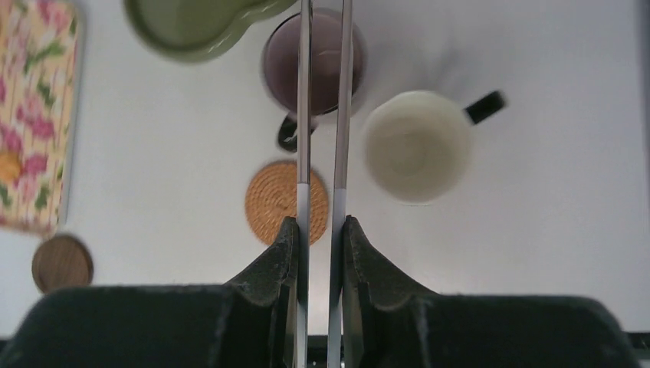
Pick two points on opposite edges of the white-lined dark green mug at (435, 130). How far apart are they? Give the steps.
Actual size ≈ 7.4 cm
Endpoints: (435, 93), (435, 198)
Size in pixels = 198 - 93 = 105 px
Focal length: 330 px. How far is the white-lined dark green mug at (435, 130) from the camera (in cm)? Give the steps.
Depth = focal length * actual size / size in pixels = 330 * 7.4 / 105 = 23.3 cm
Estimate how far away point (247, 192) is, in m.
0.38
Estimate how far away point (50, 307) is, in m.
0.03
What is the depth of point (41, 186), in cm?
42.8
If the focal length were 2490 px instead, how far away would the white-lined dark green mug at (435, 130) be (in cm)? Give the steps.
Depth = focal length * actual size / size in pixels = 2490 * 7.4 / 105 = 175.5 cm
